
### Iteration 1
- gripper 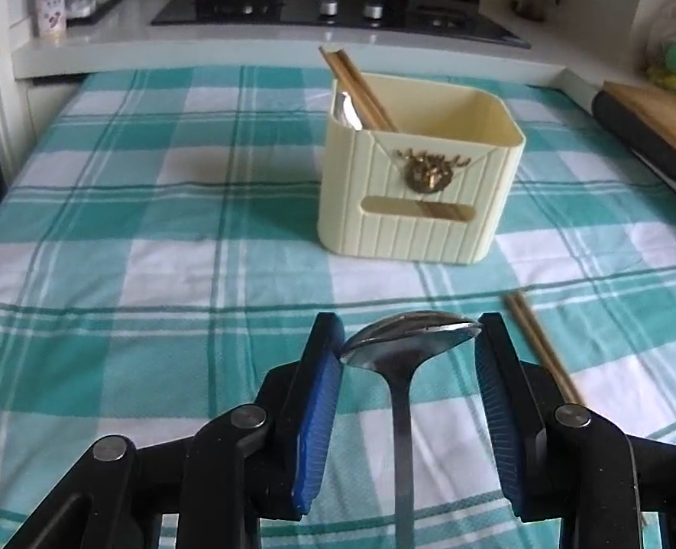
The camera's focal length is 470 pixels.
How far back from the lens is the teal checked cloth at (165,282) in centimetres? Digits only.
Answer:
38
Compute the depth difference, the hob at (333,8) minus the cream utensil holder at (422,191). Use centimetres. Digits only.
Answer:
41

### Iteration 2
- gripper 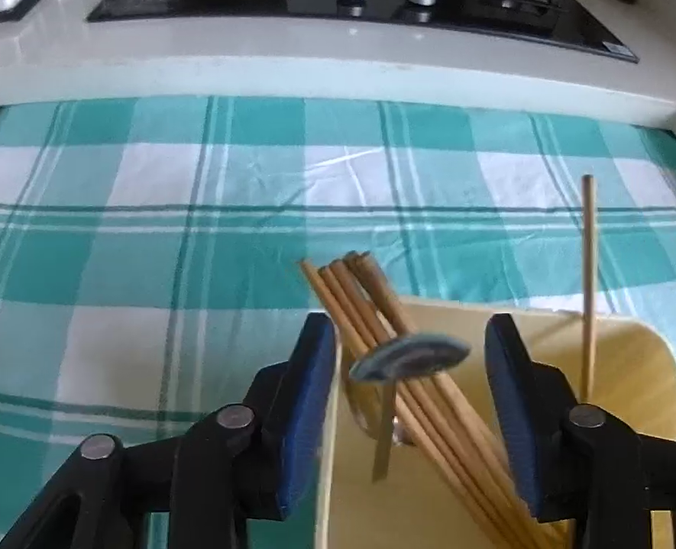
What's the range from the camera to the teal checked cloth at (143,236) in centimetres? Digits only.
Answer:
35
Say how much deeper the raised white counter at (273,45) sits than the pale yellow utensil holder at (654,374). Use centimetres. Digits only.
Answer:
25
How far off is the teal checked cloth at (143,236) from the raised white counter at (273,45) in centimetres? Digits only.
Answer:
24
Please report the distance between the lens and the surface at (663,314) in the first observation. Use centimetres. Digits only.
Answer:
39
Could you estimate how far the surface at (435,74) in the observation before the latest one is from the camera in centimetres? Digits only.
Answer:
75
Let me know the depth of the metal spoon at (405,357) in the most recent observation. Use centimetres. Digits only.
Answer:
12
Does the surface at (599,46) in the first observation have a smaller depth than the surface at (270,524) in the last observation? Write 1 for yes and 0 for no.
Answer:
0
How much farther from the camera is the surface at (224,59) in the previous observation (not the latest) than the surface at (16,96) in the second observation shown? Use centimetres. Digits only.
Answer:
27
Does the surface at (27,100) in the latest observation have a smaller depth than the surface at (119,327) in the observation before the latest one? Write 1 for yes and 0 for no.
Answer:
0
